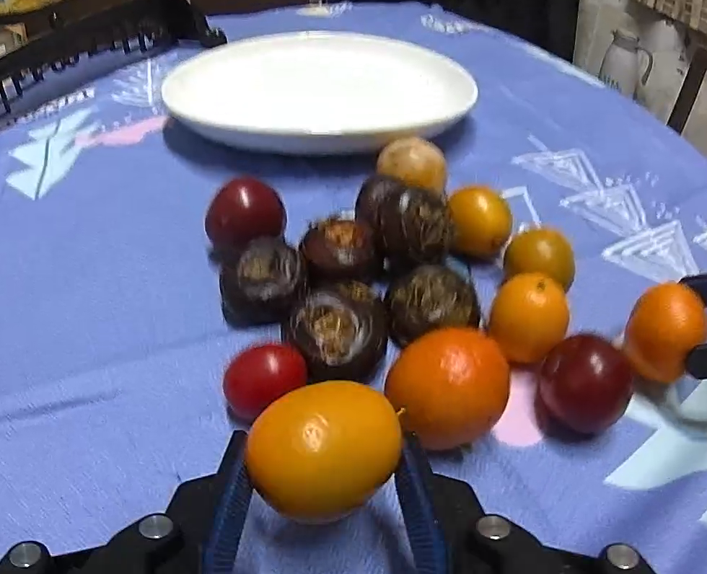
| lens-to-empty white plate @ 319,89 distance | 371 mm |
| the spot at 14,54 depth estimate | 341 mm |
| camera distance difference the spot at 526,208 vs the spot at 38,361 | 96 mm |
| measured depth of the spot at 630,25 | 1167 mm |
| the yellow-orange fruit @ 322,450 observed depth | 93 mm |
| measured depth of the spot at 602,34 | 1285 mm |
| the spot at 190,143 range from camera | 312 mm |
